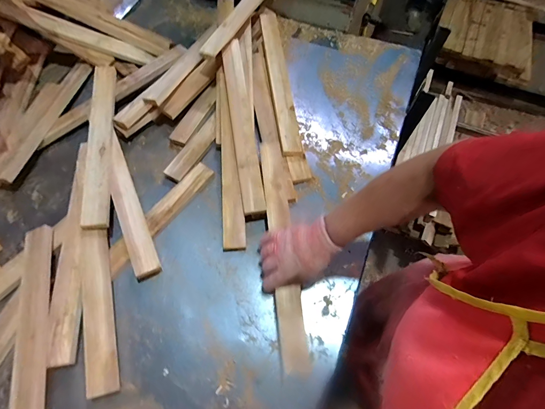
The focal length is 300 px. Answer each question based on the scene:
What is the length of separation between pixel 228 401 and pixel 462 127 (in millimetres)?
1176

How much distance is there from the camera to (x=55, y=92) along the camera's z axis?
2.943 feet

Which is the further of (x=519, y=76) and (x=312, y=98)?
(x=519, y=76)

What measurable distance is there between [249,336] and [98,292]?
1.035 feet

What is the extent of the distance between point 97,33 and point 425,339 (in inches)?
45.25

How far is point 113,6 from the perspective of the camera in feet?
3.828

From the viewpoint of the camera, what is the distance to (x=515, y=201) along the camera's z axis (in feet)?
0.767

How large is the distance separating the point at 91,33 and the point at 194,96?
42.0cm

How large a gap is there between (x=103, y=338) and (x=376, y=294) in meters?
0.573

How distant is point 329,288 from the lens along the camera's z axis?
62.8 cm

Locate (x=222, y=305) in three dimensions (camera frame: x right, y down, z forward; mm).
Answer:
(-102, 208, 614)

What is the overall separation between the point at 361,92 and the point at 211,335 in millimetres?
784

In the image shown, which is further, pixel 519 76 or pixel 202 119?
pixel 519 76

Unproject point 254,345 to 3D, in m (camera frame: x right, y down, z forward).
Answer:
(-0.036, 0.273, 0.576)

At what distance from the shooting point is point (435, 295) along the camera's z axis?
271 mm

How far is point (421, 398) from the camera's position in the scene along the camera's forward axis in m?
0.225

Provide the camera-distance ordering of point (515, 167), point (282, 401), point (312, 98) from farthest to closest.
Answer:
1. point (312, 98)
2. point (282, 401)
3. point (515, 167)

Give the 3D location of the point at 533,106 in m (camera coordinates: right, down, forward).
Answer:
(1.684, -0.634, 1.924)

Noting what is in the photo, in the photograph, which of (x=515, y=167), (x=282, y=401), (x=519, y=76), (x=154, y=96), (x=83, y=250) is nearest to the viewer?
(x=515, y=167)

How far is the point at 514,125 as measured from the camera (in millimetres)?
2020

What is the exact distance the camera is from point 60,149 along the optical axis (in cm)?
80.9

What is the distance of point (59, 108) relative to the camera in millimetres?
860

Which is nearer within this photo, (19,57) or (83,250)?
(83,250)
